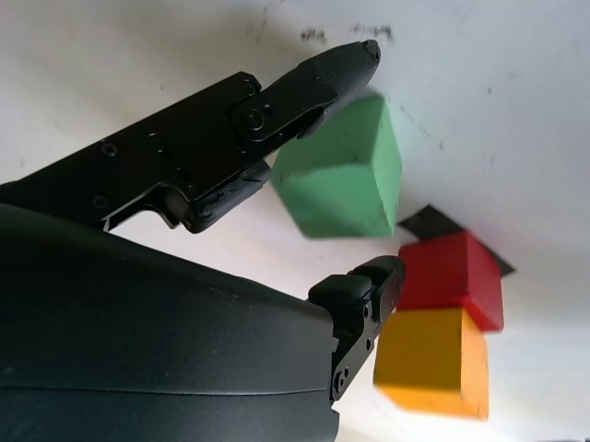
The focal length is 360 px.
[request] Any idea how wide the yellow block at (430, 366) is? Use centimetres. Just the number.
[reply] 6.5
[request] Compute the norm of the vector from the red block at (452, 272) to the green block at (336, 177). Use centimetres. Just the number.
[reply] 10.3
[request] What's the camera depth reading for the red block at (452, 272)? Use centimetres. Just the number.
[reply] 20.5
